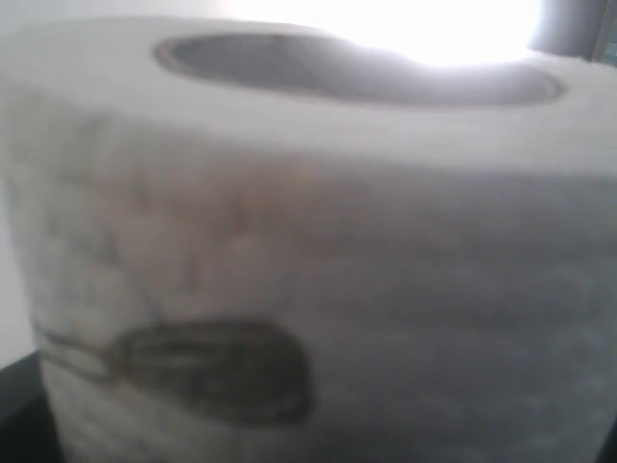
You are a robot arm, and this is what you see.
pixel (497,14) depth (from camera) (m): 1.68
